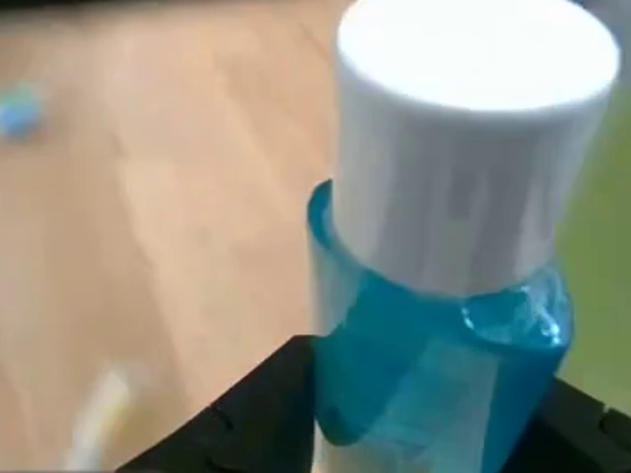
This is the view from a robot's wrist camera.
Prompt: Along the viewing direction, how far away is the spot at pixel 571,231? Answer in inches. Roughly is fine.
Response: 6

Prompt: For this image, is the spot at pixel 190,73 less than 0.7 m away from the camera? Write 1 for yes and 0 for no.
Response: 1

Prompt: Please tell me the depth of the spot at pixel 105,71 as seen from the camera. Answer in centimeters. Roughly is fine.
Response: 44

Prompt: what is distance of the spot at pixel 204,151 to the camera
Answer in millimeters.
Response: 384

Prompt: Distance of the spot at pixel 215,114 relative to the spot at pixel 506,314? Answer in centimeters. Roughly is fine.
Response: 37

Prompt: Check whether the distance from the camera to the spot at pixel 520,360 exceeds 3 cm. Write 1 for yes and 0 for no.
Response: 1

